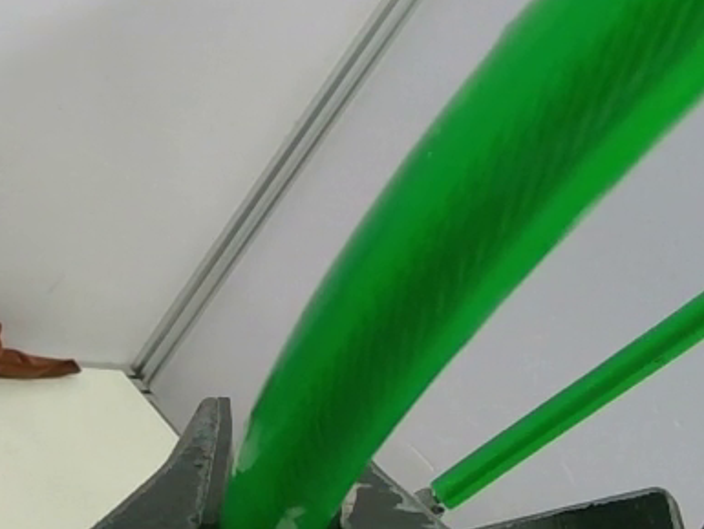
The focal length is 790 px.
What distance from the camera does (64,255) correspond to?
82.6cm

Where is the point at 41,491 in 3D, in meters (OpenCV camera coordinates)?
(-0.274, 0.200, 0.662)

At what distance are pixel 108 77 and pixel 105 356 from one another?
385mm

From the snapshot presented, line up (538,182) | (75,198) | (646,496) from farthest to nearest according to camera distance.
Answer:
(75,198)
(646,496)
(538,182)

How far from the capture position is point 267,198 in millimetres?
997

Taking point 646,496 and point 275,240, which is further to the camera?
point 275,240

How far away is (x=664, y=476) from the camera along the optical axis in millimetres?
766

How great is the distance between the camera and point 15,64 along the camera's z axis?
66.2 cm

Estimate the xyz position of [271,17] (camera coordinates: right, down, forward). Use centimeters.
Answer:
(-8.7, -26.0, 84.6)

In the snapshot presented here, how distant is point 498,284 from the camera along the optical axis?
0.072 metres

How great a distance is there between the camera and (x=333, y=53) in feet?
3.129

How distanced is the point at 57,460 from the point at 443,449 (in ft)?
1.332

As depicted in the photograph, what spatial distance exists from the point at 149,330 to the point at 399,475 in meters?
0.374

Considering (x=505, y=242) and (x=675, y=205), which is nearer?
(x=505, y=242)

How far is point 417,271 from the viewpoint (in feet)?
0.236

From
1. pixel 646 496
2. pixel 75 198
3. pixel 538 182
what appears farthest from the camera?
pixel 75 198

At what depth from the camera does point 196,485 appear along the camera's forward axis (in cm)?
9.5

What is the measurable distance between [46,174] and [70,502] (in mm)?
312

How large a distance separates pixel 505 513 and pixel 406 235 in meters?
0.809

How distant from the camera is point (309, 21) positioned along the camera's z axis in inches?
34.99

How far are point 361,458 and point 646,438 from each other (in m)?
0.765

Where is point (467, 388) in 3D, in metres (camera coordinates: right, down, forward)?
(0.123, 0.136, 0.863)

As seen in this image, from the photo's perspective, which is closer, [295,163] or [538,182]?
[538,182]
